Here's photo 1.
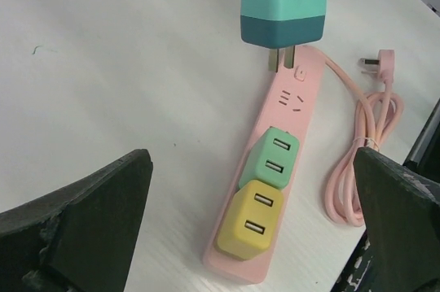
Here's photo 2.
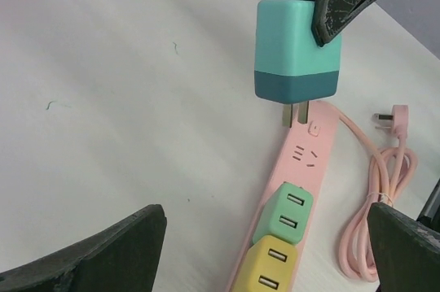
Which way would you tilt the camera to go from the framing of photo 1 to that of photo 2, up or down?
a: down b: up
b: up
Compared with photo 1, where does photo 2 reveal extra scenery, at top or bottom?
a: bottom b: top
b: top
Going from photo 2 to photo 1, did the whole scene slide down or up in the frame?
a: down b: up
b: up
